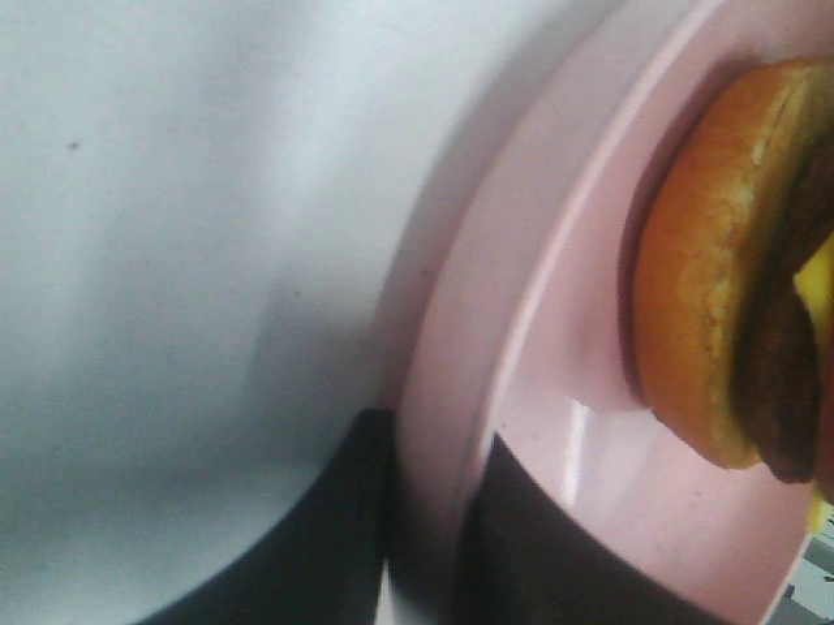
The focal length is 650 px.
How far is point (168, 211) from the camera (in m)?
0.087
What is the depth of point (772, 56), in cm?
14.7
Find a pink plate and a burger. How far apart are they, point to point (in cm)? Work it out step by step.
Pink plate: pixel (574, 389), depth ≈ 15.1 cm
Burger: pixel (723, 274), depth ≈ 13.4 cm
Gap in the image plane ≈ 3.7 cm
Depth gap = 15.1 - 13.4 = 1.7 cm
Total distance = √(gap in the image plane² + depth gap²) = √(3.7² + 1.7²) = 4.1 cm
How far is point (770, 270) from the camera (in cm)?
13.5
